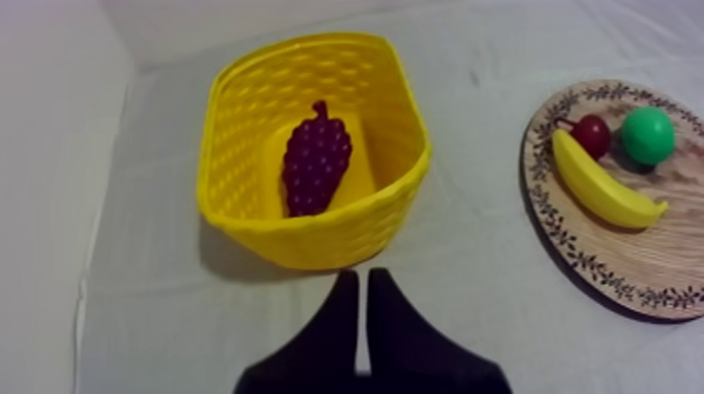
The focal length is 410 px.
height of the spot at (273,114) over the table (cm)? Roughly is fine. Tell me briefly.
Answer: The spot at (273,114) is 3cm above the table.
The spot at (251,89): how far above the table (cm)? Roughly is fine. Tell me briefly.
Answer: Measured up from the table, the spot at (251,89) is at 7cm.
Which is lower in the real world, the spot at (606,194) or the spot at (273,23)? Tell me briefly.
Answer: Of the spot at (606,194) and the spot at (273,23), the spot at (273,23) is lower.
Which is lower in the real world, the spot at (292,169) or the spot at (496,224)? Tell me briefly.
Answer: The one that's lower is the spot at (496,224).
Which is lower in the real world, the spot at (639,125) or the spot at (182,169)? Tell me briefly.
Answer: The one that's lower is the spot at (182,169).
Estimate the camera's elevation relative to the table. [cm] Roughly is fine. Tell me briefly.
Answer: The lens's height over the table is 35cm.
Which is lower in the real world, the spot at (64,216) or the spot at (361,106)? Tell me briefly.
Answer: The one that's lower is the spot at (361,106).
